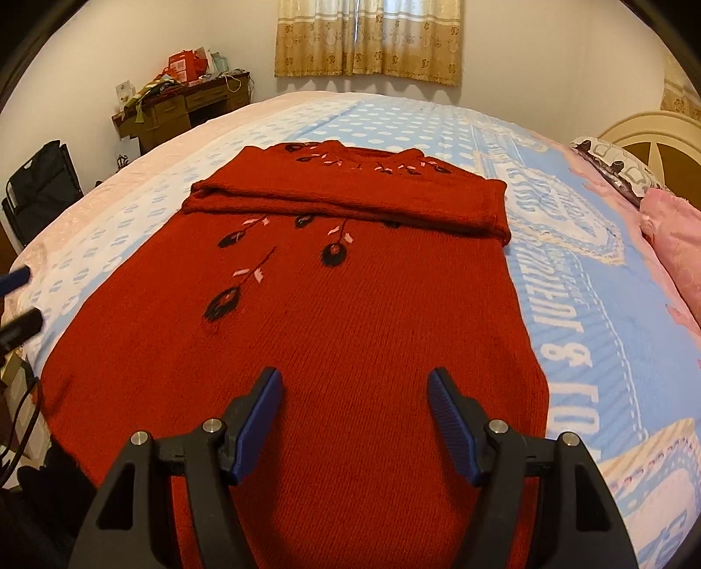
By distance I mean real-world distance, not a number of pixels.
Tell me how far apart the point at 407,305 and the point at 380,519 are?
12.0cm

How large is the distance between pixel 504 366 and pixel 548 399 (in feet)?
0.104

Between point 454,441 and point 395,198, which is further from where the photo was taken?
point 395,198

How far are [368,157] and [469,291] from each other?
1.016ft

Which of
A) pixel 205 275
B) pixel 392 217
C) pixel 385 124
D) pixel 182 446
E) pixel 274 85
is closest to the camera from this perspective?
pixel 182 446

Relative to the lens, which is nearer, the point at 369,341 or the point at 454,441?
the point at 454,441

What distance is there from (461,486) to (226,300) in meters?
0.168

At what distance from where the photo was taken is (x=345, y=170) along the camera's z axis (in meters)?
0.324

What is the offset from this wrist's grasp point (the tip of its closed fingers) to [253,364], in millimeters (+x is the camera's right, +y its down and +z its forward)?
(-52, -4, 1)

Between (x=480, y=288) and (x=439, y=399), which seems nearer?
(x=439, y=399)

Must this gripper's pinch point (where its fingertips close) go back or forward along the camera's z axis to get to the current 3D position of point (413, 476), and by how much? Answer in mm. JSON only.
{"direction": "back", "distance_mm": 39}

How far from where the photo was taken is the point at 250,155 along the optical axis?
0.355 meters

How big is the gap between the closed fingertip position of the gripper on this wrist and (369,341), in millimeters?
22

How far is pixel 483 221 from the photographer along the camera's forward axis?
219 millimetres

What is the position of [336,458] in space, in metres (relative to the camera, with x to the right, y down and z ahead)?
(-0.007, 0.064, 0.097)

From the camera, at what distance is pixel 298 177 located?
0.973 feet

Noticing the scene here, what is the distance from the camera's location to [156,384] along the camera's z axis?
11.6 centimetres

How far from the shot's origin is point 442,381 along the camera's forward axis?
0.326 ft

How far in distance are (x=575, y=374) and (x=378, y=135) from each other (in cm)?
54.0

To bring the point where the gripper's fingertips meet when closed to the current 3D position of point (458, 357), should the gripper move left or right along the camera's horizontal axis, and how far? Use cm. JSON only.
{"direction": "right", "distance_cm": 5.4}

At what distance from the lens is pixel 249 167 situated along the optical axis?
31.8cm

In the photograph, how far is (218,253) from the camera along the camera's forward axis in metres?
0.205

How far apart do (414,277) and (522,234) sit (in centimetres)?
19.1

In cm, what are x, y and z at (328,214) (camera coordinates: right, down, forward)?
(-2.4, -8.5, 25.3)

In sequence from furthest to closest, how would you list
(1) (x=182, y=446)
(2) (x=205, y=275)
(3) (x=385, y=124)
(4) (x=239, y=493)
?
(3) (x=385, y=124), (2) (x=205, y=275), (4) (x=239, y=493), (1) (x=182, y=446)

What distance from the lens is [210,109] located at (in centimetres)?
162.5

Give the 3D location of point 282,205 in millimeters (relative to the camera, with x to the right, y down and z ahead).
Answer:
(-71, -97, 254)
